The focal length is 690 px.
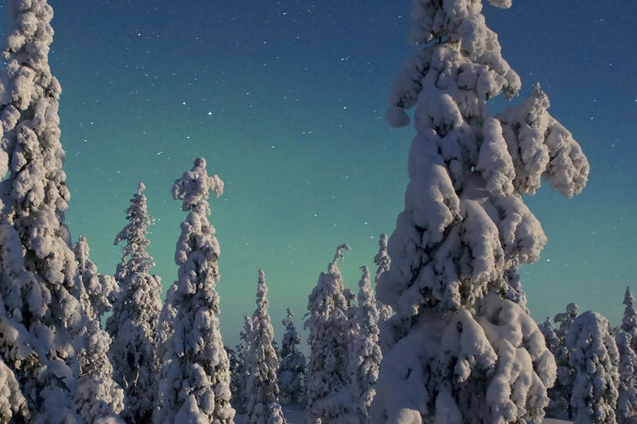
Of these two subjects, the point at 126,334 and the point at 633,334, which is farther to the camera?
the point at 633,334

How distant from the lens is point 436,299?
10.5m

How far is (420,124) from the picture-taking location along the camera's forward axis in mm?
10810

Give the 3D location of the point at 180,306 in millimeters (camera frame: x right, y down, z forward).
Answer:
(-5045, 3467, 24638)

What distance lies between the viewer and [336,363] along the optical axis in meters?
58.5

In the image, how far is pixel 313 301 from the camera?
59.9m

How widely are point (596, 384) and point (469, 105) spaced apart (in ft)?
78.7

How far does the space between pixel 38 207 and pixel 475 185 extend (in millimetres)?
8825

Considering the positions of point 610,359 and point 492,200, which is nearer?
point 492,200

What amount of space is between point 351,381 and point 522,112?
44.1 m

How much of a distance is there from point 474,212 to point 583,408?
24.2 m

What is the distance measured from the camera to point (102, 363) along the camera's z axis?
3812 cm

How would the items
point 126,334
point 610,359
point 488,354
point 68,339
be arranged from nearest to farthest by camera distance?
1. point 488,354
2. point 68,339
3. point 610,359
4. point 126,334

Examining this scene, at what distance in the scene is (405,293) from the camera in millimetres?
10604

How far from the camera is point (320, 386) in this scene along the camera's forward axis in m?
57.9

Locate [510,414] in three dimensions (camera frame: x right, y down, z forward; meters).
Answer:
(2.54, 2.77, 9.94)

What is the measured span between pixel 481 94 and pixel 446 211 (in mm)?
2056

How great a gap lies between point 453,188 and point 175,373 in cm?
1647

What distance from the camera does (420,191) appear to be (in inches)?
405

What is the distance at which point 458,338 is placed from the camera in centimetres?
1024

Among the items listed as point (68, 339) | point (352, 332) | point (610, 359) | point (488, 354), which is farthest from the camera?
point (352, 332)

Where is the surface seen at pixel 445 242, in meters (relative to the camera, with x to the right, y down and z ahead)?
(1.76, 0.45, 10.45)
